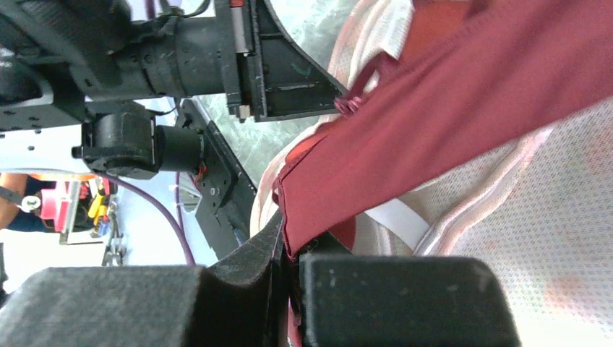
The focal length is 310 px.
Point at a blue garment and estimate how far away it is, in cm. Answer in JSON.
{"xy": [26, 222], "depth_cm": 120.6}
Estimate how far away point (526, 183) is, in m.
0.18
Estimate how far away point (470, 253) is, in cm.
20.4
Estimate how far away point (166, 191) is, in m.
0.55
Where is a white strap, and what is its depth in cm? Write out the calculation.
Location: (392, 213)
Edge pixels: (389, 230), (408, 206)
Apparent span = √((408 - 389)² + (230 - 206)²) = 31 px
True span ≈ 2.1 cm
Distance = focal length · true span / apparent span = 310 · 2.1 / 31 = 21.0 cm
